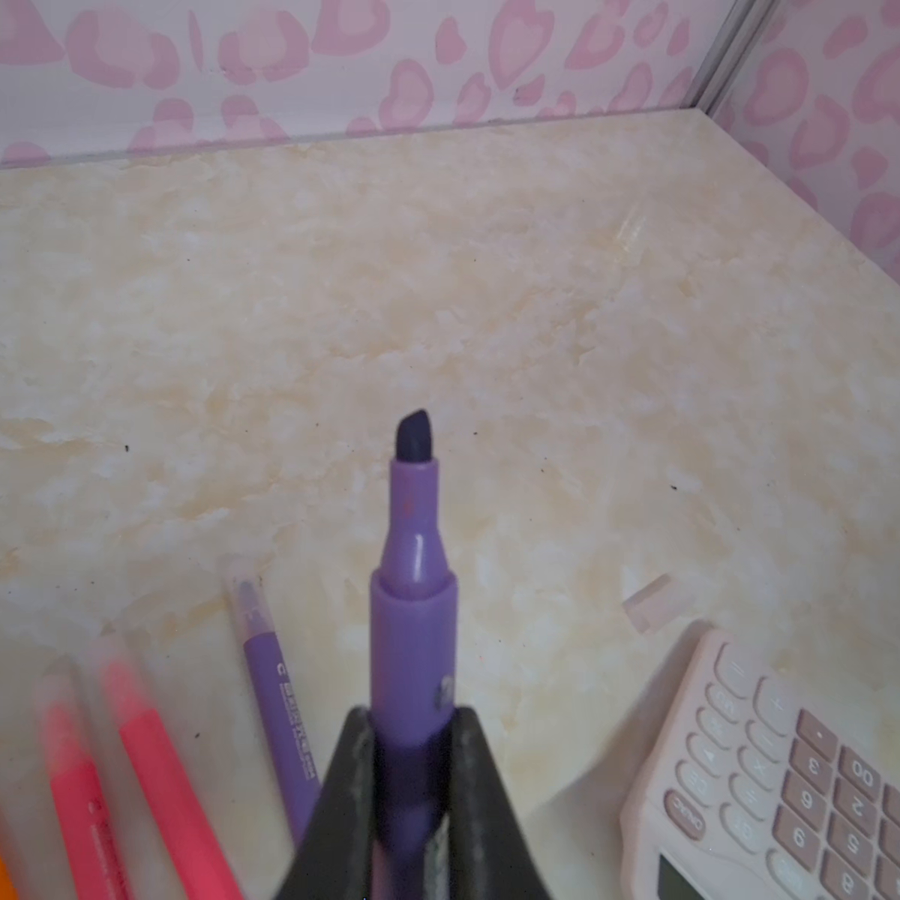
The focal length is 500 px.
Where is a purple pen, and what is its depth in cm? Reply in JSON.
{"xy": [415, 583], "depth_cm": 7.9}
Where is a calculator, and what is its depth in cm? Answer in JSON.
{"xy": [760, 811], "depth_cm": 21.6}
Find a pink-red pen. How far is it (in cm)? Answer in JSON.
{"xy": [55, 726], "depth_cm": 20.4}
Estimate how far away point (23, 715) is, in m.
0.208
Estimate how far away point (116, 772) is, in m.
0.204
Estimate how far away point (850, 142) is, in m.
0.537
